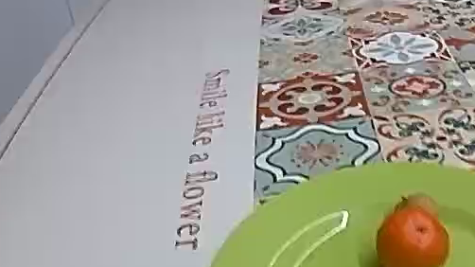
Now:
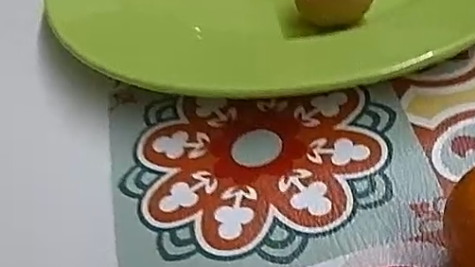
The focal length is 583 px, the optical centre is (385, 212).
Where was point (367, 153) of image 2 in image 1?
out of view
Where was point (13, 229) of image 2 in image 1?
out of view
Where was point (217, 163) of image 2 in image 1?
out of view
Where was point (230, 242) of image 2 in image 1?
out of view
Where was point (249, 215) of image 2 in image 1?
out of view
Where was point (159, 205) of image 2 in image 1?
out of view
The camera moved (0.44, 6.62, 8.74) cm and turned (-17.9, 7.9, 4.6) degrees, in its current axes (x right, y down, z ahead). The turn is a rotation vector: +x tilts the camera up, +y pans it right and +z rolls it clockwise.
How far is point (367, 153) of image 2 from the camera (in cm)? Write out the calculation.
In image 1: out of view, so can't triangulate
Depth by eye ≈ 18.0 cm
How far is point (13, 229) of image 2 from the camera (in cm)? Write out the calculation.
In image 1: out of view, so can't triangulate
Depth by eye ≈ 16.3 cm
